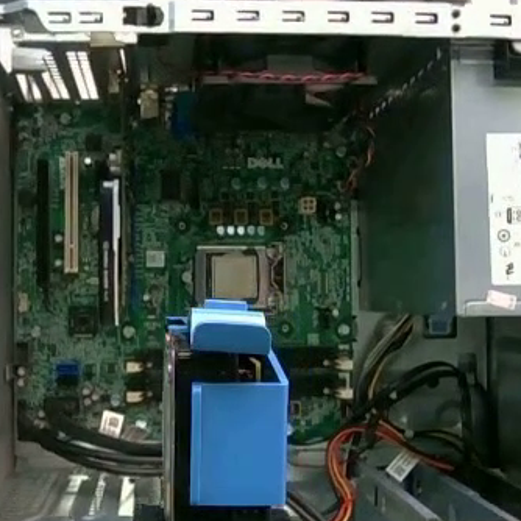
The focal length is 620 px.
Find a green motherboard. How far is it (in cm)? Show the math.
Pixel: (148, 217)
Edges: (15, 270), (349, 267)
Apparent size = √((349 - 15)² + (270 - 267)²) = 334 px
True size ≈ 24.3 cm
Depth = focal length · true size / apparent size = 620 · 24.3 / 334 = 45.1 cm
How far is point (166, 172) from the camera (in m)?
0.449
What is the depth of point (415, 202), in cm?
36.2
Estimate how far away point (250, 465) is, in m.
0.120
